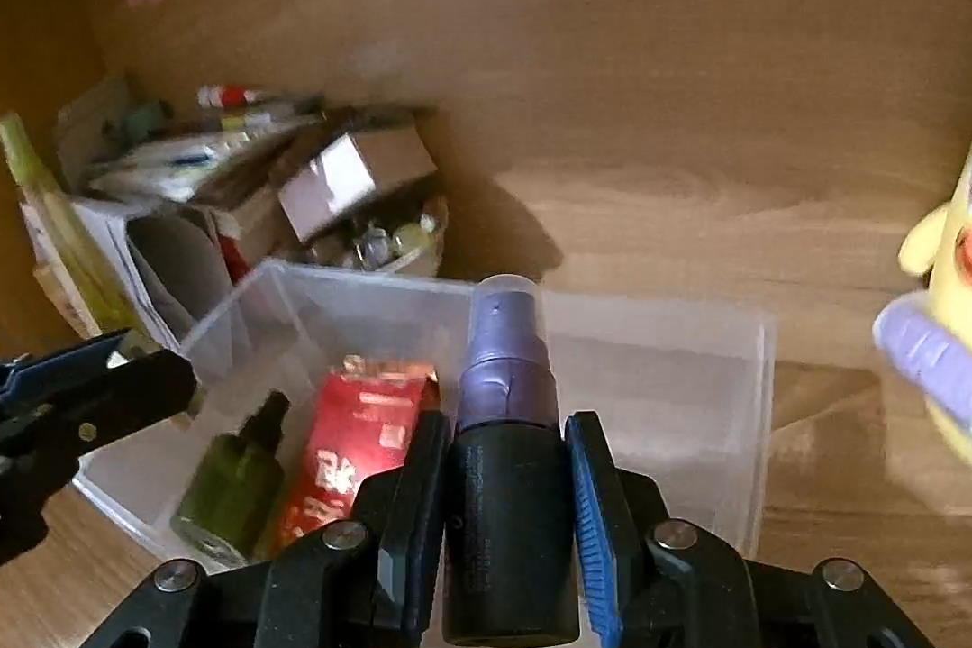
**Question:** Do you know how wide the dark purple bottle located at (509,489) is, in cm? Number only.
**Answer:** 2.3

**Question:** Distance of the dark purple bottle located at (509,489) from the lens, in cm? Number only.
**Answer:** 9.8

